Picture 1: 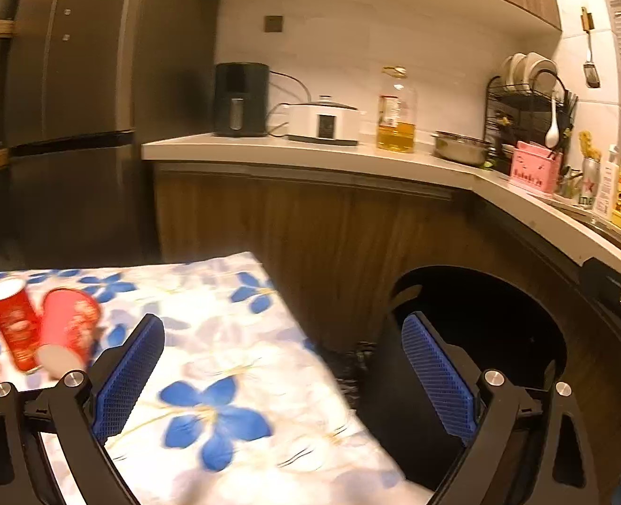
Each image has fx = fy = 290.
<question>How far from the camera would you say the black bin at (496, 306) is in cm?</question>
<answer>33.9 cm</answer>
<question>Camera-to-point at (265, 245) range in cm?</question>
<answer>86.0 cm</answer>
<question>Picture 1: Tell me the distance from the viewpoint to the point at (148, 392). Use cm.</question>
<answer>21.1 cm</answer>
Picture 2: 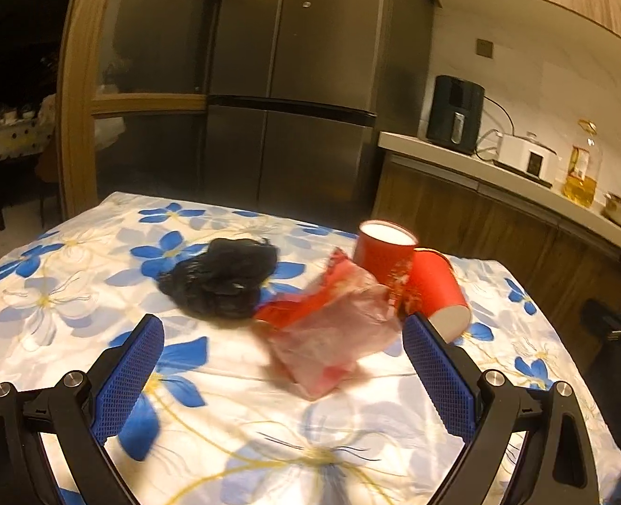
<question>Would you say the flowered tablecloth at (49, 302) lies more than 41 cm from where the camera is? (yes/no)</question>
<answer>no</answer>
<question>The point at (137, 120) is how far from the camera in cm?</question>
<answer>89.5 cm</answer>
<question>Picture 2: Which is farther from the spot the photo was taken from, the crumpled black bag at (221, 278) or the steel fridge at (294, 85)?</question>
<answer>the steel fridge</answer>
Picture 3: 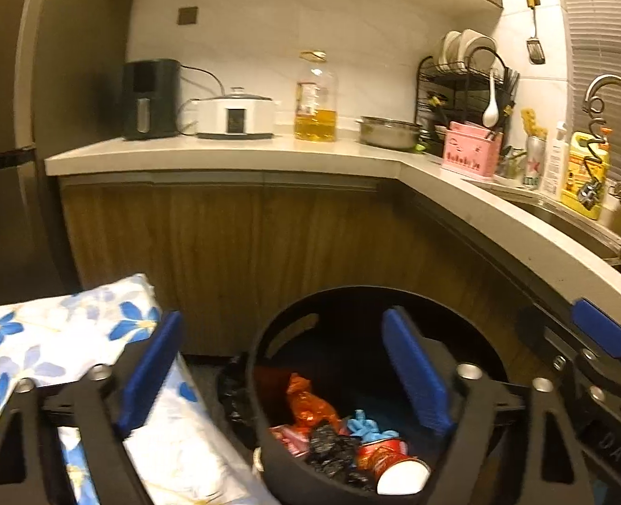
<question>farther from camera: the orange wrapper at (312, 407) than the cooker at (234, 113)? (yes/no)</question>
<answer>no</answer>
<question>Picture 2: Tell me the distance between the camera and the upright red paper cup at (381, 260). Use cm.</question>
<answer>23.3 cm</answer>
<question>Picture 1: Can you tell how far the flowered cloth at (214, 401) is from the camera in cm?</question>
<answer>22.8 cm</answer>
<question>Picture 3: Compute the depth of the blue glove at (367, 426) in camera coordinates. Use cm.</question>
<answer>38.0 cm</answer>
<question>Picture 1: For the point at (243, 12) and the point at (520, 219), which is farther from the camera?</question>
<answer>the point at (243, 12)</answer>
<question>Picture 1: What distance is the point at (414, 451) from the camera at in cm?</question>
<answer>21.9 cm</answer>
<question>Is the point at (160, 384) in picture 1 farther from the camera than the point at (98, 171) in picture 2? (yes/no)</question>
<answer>no</answer>
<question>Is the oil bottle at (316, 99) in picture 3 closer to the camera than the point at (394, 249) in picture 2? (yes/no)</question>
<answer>no</answer>
